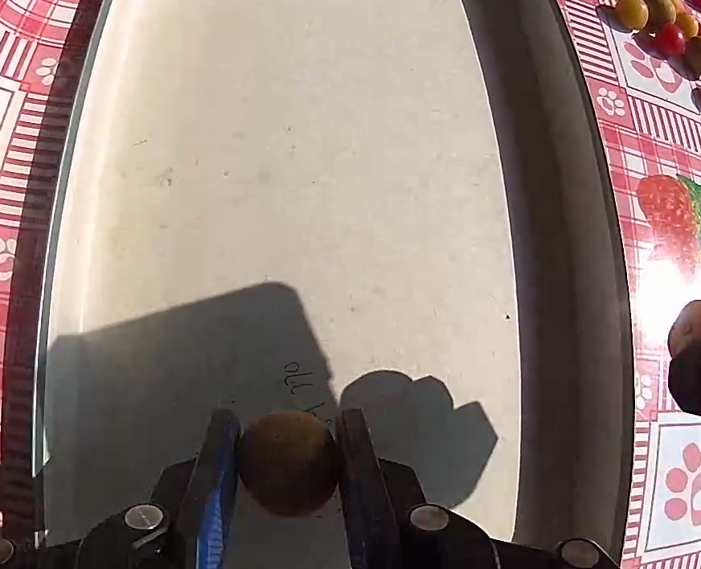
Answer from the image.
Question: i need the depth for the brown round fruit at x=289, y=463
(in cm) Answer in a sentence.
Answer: The brown round fruit at x=289, y=463 appears at a camera distance of 10.6 cm.

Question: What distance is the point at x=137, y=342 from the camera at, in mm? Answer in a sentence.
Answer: From the viewpoint of this photo, the point at x=137, y=342 is 174 mm away.

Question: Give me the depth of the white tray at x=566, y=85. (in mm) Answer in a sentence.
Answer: The range from the camera to the white tray at x=566, y=85 is 204 mm.

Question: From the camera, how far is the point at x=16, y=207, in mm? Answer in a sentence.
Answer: The distance between the lens and the point at x=16, y=207 is 175 mm.

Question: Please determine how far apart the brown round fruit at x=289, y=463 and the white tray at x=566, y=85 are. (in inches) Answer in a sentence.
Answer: Going straight from the brown round fruit at x=289, y=463 to the white tray at x=566, y=85 covers 7.9 in.

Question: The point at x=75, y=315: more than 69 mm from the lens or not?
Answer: yes

